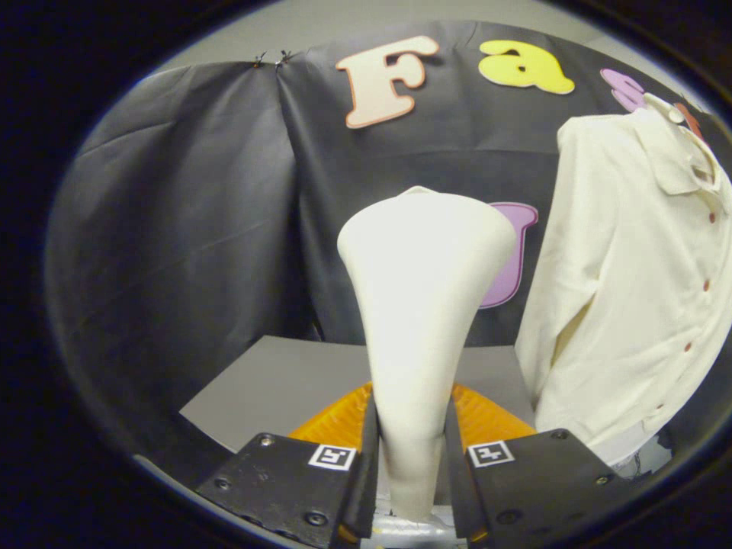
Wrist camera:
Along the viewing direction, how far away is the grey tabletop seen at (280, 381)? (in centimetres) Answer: 36.9 centimetres.
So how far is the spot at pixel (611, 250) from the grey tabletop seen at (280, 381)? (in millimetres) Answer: 487 millimetres.
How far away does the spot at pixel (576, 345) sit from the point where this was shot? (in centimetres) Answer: 16.8 centimetres.
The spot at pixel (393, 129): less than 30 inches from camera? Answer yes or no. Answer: Yes.
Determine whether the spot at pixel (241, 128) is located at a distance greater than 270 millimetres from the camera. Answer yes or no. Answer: Yes.
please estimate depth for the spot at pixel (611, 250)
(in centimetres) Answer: 13.6 centimetres.
